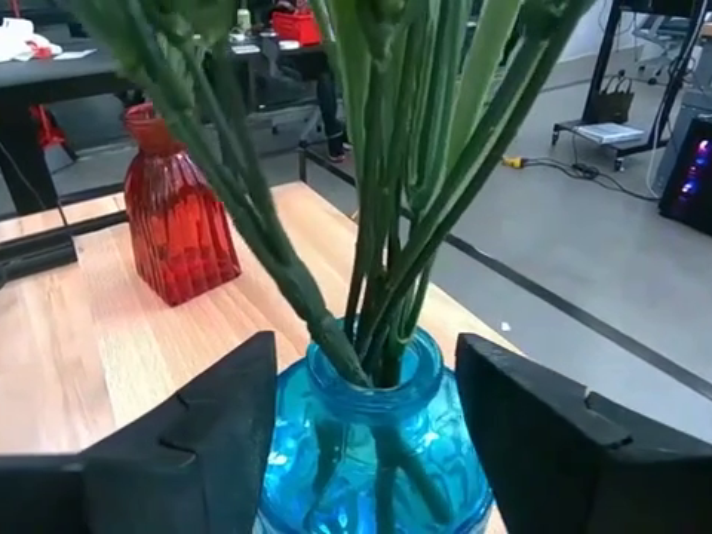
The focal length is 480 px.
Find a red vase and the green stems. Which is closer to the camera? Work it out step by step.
Red vase: pixel (178, 223), depth ≈ 28.2 cm
Green stems: pixel (393, 195), depth ≈ 8.1 cm
Depths: 8.1 < 28.2
Answer: green stems
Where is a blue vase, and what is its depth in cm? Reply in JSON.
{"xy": [378, 432], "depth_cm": 10.0}
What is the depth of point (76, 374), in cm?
45.2
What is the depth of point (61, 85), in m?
0.938
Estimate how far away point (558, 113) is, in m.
3.895
